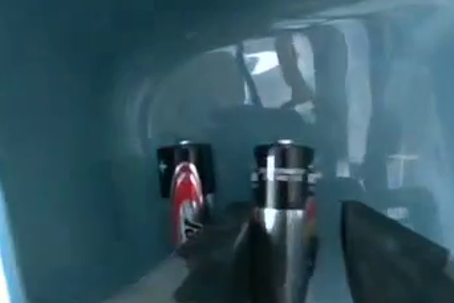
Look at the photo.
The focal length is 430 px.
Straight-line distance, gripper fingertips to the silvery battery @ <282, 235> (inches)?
0.8
